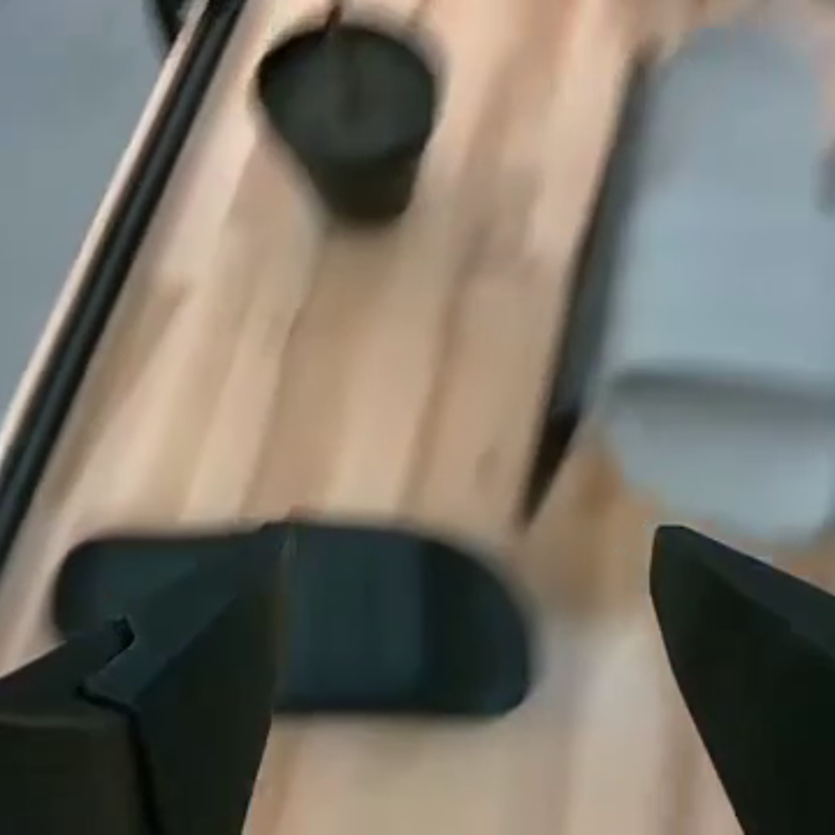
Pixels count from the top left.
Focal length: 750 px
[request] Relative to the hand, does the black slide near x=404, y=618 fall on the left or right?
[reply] left
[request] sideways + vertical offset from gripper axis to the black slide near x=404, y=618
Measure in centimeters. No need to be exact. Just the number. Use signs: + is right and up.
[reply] -1, -18
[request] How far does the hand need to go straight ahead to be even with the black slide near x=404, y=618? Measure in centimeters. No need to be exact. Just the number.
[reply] 24
